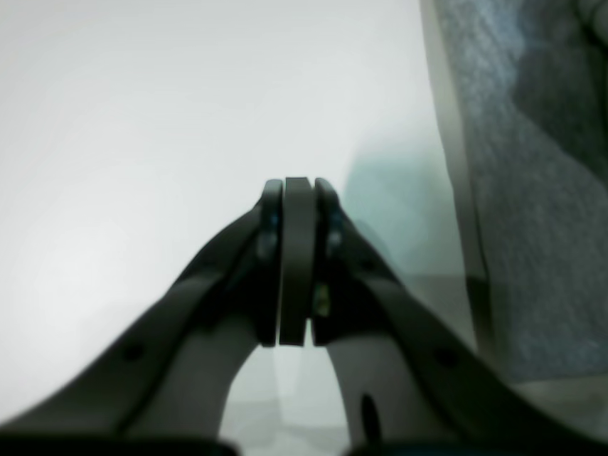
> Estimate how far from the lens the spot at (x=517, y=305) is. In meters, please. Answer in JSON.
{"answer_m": 0.153}
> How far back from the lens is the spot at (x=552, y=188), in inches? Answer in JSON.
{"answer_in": 5.8}
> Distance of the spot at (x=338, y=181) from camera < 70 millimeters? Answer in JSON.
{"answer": false}
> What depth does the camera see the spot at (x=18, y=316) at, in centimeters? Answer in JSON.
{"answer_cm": 15.5}
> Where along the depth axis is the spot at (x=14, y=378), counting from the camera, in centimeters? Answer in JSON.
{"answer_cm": 15.6}
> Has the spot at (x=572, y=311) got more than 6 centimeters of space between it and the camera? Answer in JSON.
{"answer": true}
